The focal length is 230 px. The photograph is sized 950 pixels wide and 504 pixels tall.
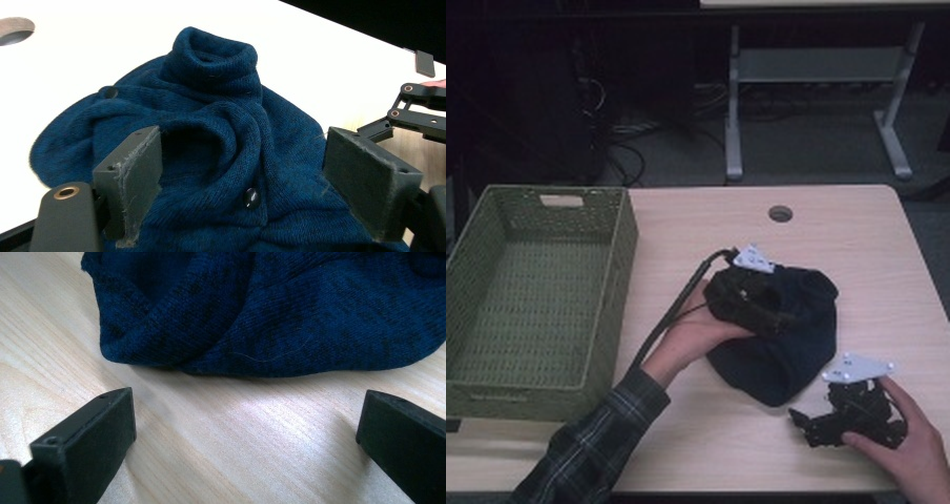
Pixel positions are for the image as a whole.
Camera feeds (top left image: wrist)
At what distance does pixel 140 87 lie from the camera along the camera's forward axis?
6.65 inches

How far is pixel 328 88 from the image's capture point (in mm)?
252

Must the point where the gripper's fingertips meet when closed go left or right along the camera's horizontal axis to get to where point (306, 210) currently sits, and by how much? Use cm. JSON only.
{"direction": "right", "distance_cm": 4.0}

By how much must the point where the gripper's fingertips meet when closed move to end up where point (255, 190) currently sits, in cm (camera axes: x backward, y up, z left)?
(-2.3, -3.2, -0.9)

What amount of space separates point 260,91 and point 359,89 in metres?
0.16

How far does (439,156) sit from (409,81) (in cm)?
10.2

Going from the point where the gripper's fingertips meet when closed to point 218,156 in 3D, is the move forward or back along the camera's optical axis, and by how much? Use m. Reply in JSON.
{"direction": "forward", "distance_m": 0.032}

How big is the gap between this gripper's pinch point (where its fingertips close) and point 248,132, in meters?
0.03

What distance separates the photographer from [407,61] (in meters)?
0.30

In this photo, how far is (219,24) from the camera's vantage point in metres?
0.29

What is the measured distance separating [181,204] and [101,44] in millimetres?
209

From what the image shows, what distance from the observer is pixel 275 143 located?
17.7cm

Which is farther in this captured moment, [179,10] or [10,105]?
[179,10]

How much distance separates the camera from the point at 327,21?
0.32 meters

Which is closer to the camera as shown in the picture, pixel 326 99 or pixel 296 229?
pixel 296 229

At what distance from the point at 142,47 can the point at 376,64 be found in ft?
0.93

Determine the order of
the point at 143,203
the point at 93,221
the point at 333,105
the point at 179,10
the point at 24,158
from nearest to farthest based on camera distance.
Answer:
the point at 93,221, the point at 143,203, the point at 24,158, the point at 333,105, the point at 179,10

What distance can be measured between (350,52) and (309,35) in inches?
2.22

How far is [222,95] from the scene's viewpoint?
0.521 ft

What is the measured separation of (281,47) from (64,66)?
239mm

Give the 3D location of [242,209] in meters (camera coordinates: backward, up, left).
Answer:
(-0.131, -0.049, -0.012)

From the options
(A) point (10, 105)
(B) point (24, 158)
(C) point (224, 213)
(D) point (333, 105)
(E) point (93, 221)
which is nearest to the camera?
(E) point (93, 221)

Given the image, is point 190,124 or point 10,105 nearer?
point 190,124

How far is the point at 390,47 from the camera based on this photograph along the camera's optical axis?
0.31 metres

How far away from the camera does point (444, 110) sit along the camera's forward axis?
17.4 cm

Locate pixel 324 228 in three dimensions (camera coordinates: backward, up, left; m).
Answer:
(-0.130, -0.059, -0.059)

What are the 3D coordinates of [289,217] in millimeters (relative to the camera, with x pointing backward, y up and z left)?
(-134, -55, -40)
